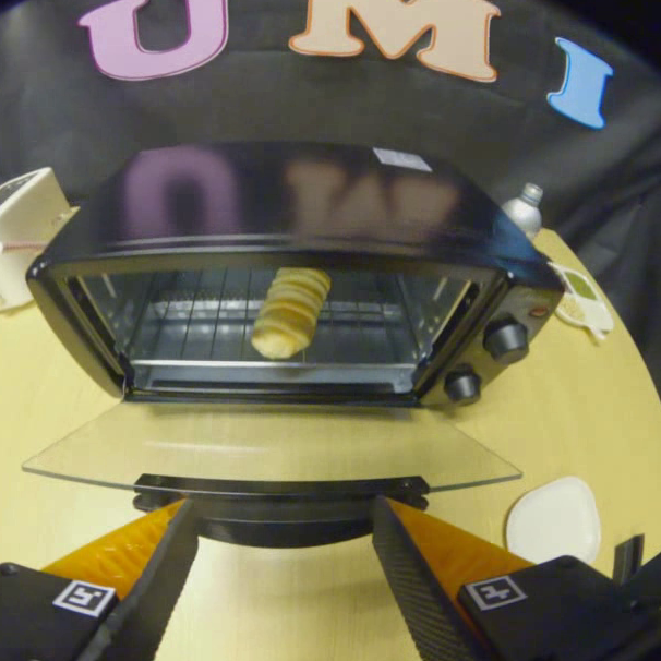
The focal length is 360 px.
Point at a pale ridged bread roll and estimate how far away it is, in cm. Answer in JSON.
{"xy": [290, 312], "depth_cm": 27.1}
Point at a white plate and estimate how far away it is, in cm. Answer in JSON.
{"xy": [554, 520], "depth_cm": 26.2}
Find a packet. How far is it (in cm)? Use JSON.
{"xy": [583, 300], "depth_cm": 44.9}
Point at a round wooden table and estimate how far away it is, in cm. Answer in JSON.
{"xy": [20, 405], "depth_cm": 31.5}
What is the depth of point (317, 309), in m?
0.288
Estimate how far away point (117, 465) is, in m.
0.288
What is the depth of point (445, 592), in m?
0.070
